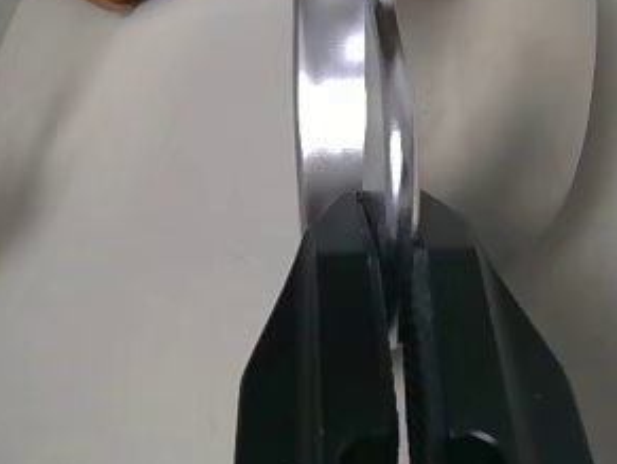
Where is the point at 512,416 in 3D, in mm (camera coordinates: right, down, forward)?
(17, 15, 71)

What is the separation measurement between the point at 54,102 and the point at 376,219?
571 mm

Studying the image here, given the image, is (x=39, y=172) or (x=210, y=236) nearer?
(x=210, y=236)

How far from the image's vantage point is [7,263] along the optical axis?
0.56 m

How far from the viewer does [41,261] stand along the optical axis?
1.662 ft

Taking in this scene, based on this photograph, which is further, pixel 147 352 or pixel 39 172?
pixel 39 172

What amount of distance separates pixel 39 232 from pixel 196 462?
0.915ft

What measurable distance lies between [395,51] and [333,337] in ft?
0.11

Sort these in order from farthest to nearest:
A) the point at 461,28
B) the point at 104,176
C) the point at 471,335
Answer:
the point at 104,176 → the point at 461,28 → the point at 471,335

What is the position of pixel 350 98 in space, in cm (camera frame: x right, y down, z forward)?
(0.9, -3.0, 18.2)

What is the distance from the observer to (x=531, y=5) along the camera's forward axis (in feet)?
0.38

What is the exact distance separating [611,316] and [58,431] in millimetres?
295

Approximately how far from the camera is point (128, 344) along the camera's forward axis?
0.38m

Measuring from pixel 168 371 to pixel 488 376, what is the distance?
27.9cm

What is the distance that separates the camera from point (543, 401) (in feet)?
0.24

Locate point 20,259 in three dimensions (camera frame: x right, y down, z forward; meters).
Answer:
(-0.187, 0.017, 0.545)

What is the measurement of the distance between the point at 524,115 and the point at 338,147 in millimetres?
63

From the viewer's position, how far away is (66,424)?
39.7 cm

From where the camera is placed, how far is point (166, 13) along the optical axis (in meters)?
0.49

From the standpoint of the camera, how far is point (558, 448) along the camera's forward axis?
0.07 metres

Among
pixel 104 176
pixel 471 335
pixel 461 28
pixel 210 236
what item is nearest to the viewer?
pixel 471 335

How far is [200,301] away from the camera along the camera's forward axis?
0.34 metres
